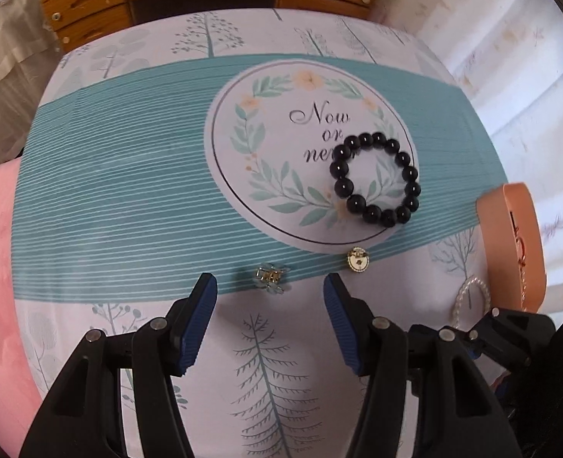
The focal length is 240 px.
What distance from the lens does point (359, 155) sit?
19.2 centimetres

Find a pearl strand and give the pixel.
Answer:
(469, 299)

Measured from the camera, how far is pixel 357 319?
0.083m

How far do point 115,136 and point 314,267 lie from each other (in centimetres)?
20.0

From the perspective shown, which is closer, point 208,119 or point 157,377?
point 157,377

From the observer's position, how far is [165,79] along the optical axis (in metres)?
0.178

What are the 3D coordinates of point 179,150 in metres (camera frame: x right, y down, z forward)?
(-0.080, -0.061, 0.165)

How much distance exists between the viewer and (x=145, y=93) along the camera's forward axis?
0.171 m

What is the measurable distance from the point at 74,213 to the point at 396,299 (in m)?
0.273

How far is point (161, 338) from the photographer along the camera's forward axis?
2.87 inches

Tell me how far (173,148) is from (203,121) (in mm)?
35

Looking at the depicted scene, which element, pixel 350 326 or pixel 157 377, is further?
pixel 350 326

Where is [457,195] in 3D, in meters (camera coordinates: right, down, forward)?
(0.197, -0.033, 0.208)

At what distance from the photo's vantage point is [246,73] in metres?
0.194

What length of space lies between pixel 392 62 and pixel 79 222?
41.3 centimetres

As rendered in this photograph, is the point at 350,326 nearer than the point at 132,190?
Yes

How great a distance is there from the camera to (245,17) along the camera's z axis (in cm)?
22.1

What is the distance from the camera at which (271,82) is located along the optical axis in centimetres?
19.6

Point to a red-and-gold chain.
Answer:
(521, 258)
